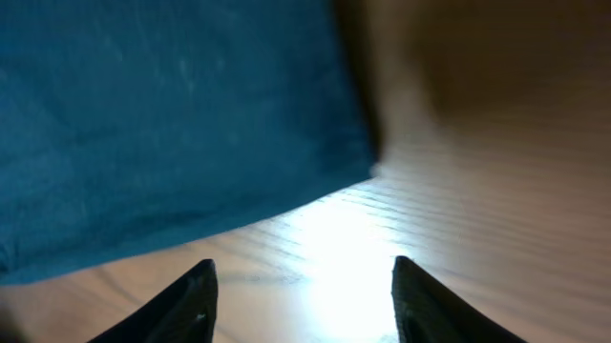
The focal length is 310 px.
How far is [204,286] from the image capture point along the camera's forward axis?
0.281 feet

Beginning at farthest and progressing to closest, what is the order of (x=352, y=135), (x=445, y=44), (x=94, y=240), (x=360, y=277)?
(x=94, y=240) → (x=360, y=277) → (x=352, y=135) → (x=445, y=44)

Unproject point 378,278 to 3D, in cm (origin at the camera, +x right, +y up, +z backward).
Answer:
(4.0, -5.7, -16.1)

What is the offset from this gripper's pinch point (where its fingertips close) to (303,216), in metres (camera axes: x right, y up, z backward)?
(0.000, 0.010, -0.071)

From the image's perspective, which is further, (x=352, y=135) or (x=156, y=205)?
(x=156, y=205)

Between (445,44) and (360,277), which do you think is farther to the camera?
(360,277)

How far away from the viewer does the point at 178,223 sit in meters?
0.191

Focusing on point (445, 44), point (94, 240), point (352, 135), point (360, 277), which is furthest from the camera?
point (94, 240)

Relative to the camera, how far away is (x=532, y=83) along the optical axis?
4.58 inches

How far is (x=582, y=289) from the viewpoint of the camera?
13.0 centimetres

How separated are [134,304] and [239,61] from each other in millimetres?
208

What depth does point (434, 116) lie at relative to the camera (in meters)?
0.131

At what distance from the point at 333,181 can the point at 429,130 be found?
5.0cm

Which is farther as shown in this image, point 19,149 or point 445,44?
point 19,149

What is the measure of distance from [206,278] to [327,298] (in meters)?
0.106

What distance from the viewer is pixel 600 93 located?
0.110m

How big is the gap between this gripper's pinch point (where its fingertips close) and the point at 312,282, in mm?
86

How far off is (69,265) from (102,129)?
0.449 ft

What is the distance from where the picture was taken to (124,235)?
210 millimetres

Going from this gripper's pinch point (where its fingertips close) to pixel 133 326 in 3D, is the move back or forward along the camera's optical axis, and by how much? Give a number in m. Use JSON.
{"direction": "back", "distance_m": 0.035}

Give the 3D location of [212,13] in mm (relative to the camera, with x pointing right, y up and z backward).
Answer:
(-42, 73, -143)

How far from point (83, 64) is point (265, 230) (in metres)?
0.139

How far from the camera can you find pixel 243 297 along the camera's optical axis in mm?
197

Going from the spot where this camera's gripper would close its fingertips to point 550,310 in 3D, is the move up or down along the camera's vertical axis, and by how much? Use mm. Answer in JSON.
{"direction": "down", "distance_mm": 28}

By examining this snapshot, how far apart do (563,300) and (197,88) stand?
0.194 m

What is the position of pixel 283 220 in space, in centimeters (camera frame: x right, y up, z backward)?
(-1.1, -2.8, -17.1)

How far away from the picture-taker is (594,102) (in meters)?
0.112
